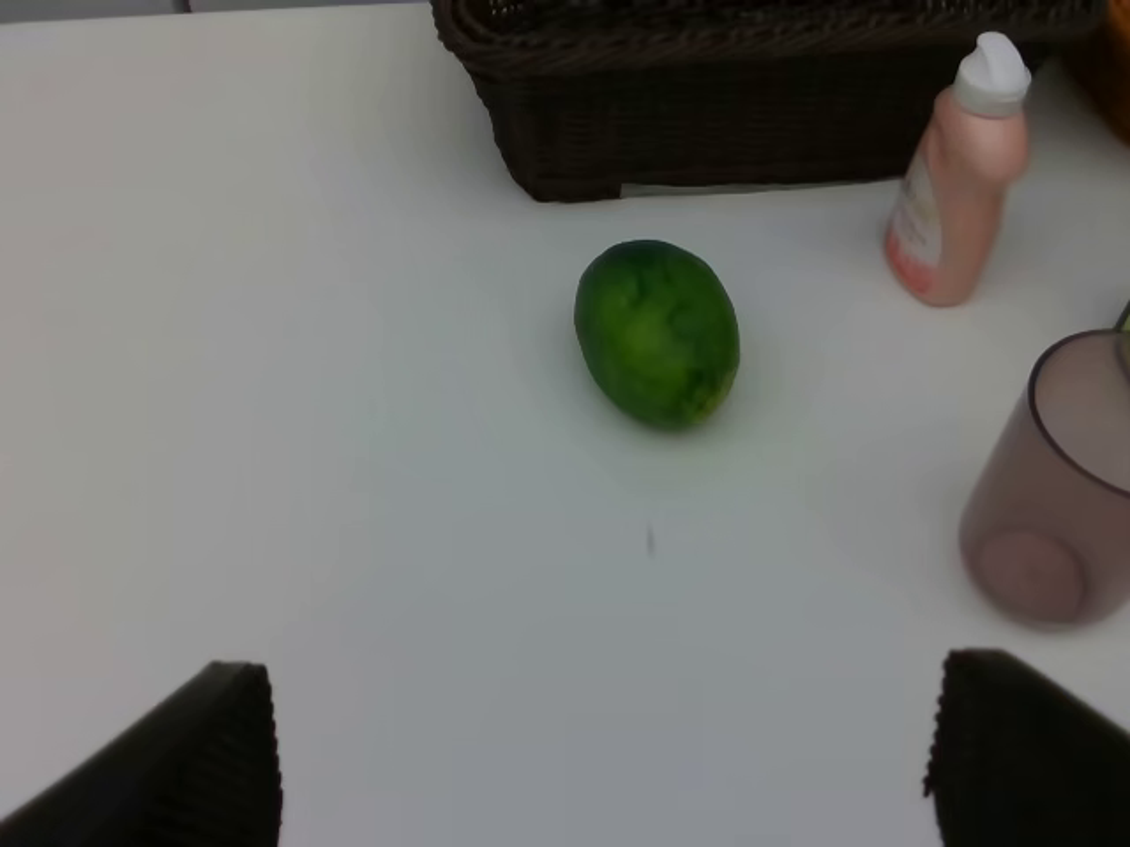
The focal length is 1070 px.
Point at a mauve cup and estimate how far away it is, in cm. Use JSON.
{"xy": [1046, 521], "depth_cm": 35.1}
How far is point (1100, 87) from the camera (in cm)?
55.5
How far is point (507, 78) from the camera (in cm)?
45.7
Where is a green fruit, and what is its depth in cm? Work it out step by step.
Pixel: (654, 313)
Edge pixels: (616, 247), (702, 419)
Span in the image = sqrt((702 - 616)**2 + (419 - 247)**2) = 192 px
Real span ~ 8.1 cm
Depth = focal length * real span / span in the image = 1070 * 8.1 / 192 = 45.1 cm
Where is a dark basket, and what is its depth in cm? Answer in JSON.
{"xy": [610, 96], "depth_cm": 47.4}
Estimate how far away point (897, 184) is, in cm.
54.2
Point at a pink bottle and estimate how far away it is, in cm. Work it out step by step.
Pixel: (971, 154)
Edge pixels: (916, 295), (1015, 49)
Span in the image = sqrt((1015 - 916)**2 + (295 - 49)**2) = 265 px
Real span ~ 11.4 cm
Depth = focal length * real span / span in the image = 1070 * 11.4 / 265 = 46.0 cm
